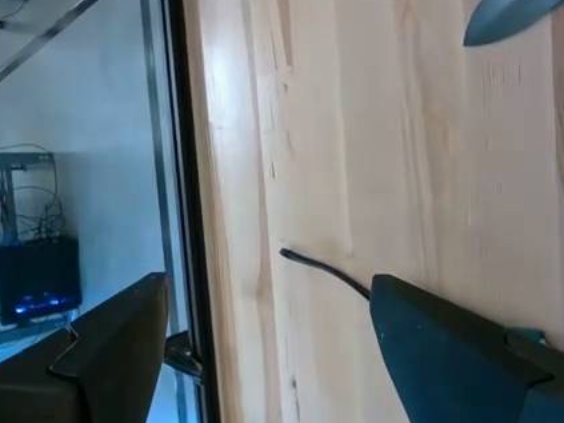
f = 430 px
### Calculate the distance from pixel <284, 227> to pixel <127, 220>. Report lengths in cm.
210.3

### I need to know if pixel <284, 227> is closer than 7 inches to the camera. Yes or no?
no

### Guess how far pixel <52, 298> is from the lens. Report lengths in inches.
104.2

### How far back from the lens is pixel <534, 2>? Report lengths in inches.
10.4

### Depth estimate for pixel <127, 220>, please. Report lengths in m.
2.315

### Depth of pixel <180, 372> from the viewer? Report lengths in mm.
473

